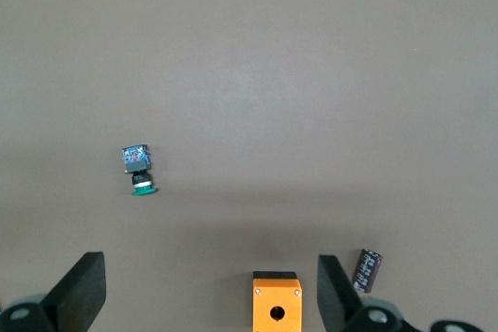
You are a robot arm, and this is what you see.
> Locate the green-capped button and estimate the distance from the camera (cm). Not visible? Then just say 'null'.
(138, 172), 57.8 cm
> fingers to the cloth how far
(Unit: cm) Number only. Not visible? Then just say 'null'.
null
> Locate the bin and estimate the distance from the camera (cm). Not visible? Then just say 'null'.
null
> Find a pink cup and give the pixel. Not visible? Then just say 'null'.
null
